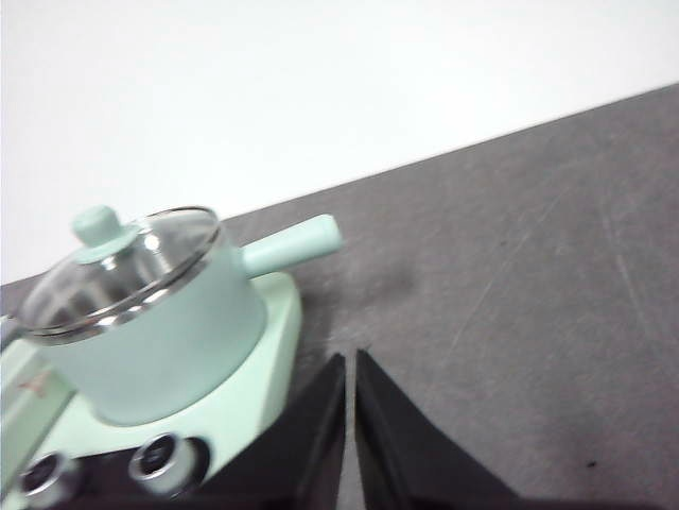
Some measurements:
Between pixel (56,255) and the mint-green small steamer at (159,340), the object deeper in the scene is pixel (56,255).
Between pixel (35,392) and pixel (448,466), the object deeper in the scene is pixel (35,392).
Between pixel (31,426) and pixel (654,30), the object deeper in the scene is pixel (654,30).
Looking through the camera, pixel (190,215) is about 393 millimetres away.
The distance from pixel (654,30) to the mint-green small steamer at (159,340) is 695 millimetres.
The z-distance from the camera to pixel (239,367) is 358 millimetres.
